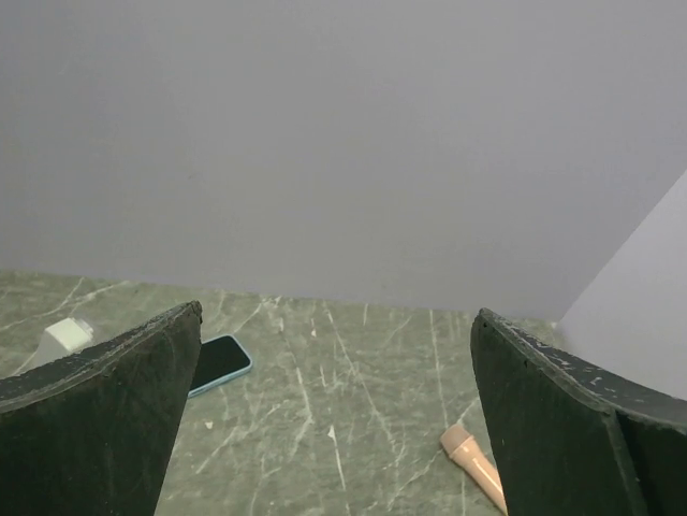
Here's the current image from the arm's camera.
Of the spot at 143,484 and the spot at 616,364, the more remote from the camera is the spot at 616,364.
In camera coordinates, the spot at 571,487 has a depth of 7.9 centimetres.
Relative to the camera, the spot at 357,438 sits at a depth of 69.6 centimetres.
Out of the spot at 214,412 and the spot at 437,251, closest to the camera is the spot at 214,412.
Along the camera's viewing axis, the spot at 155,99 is 63.1 centimetres out.
